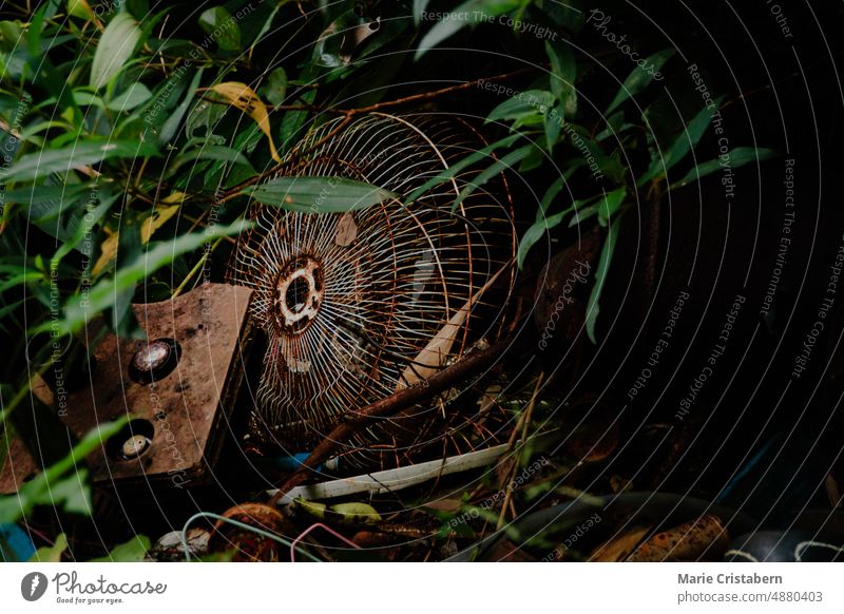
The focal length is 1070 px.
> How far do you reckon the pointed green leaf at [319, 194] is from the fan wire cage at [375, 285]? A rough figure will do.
11 cm
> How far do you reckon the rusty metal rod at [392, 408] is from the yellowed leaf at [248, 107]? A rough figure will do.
36 cm
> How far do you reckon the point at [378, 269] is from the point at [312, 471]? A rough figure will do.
22 cm
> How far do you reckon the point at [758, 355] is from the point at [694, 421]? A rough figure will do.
9 cm
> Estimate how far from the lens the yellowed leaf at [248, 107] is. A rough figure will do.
115 cm
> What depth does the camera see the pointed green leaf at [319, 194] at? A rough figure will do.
108 cm
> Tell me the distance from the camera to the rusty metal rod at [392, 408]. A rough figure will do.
106 cm
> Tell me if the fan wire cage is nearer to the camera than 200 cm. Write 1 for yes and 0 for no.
1
